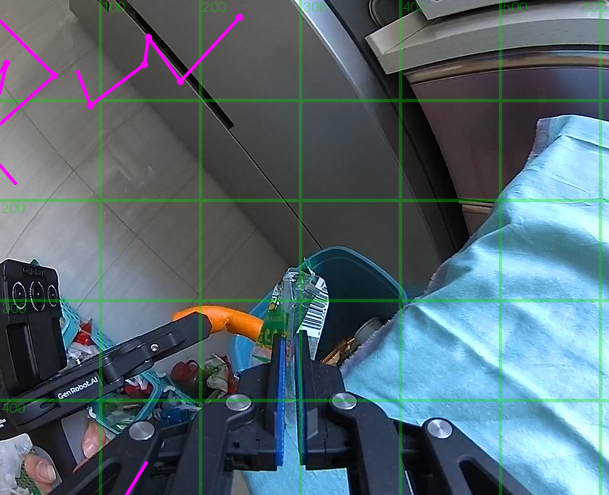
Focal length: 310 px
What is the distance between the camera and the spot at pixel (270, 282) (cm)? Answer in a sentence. The z-distance from the camera to the spot at pixel (270, 282) is 155.7 centimeters.
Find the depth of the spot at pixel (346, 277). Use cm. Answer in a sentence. Measured from the camera, the spot at pixel (346, 277) is 40.8 centimeters away.
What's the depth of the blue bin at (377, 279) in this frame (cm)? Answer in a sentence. Looking through the camera, the blue bin at (377, 279) is about 32.3 centimeters away.
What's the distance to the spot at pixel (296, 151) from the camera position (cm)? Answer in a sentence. The camera sees the spot at pixel (296, 151) at a depth of 78.9 centimeters.
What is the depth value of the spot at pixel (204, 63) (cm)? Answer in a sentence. The camera's distance to the spot at pixel (204, 63) comes out to 69.4 centimeters.
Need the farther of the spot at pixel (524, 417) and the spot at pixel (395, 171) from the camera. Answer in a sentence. Of the spot at pixel (524, 417) and the spot at pixel (395, 171), the camera is farther from the spot at pixel (395, 171).
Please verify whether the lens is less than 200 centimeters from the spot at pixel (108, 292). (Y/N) Y
